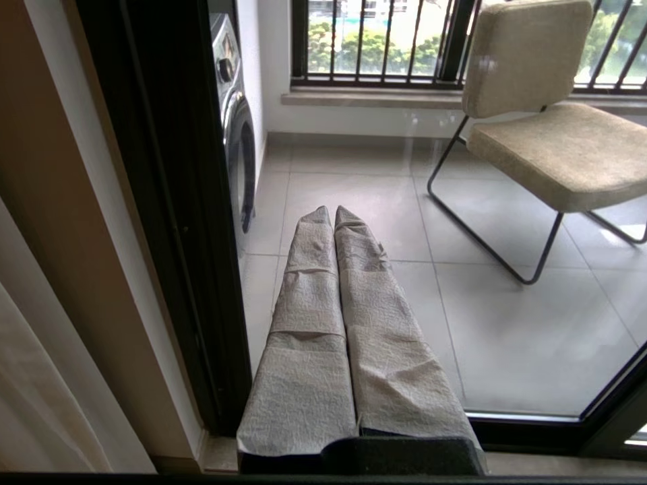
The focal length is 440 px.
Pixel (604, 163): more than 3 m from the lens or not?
No.
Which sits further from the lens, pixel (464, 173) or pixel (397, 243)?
Pixel (464, 173).
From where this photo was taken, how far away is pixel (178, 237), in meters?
Approximately 0.72 m.
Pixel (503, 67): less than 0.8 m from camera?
No.
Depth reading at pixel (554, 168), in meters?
Approximately 1.45 m.
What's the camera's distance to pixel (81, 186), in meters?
Approximately 0.50 m.
